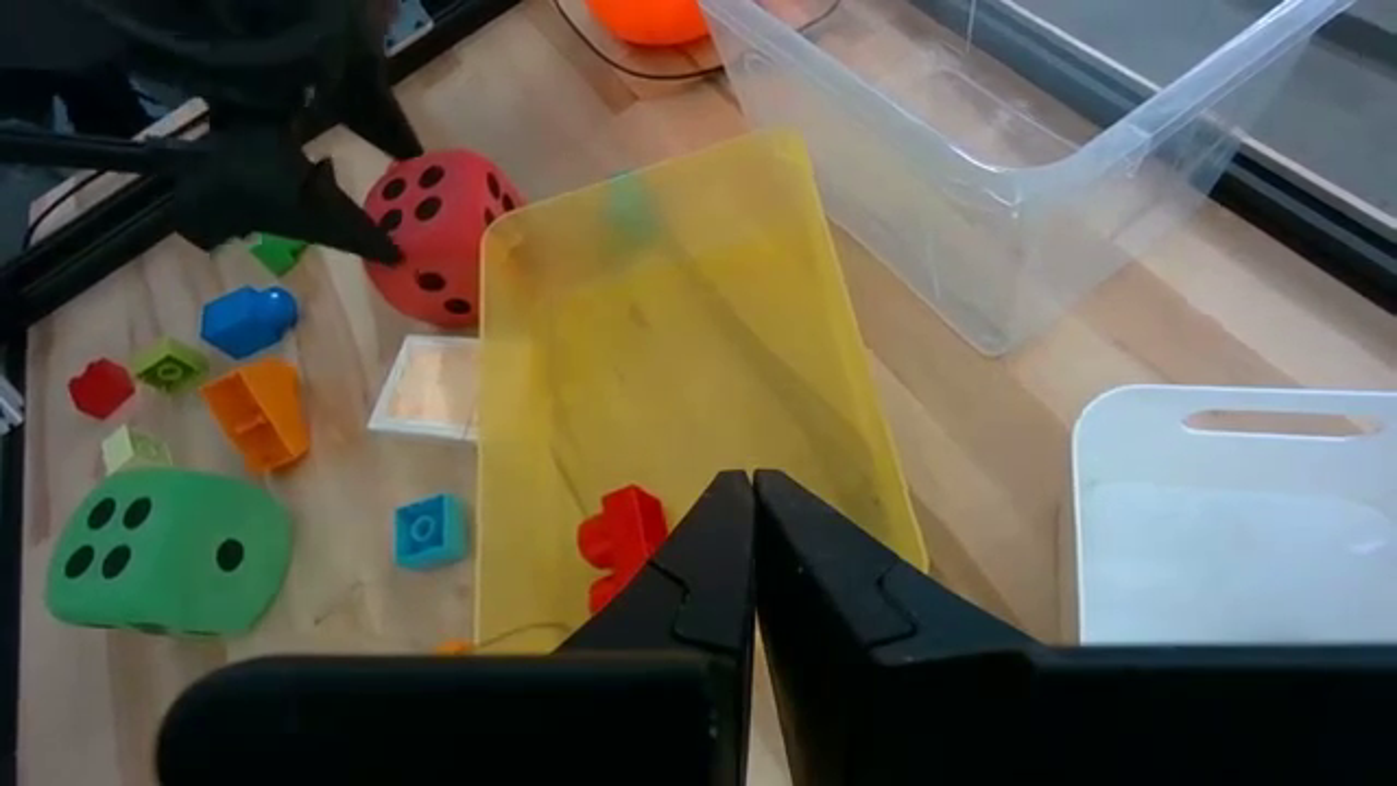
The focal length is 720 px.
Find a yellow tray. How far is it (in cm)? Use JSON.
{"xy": [677, 367], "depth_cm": 41.4}
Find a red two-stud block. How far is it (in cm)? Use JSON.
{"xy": [99, 389], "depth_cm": 53.6}
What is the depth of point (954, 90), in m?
0.447
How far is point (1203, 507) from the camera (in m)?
0.302
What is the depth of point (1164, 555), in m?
0.298
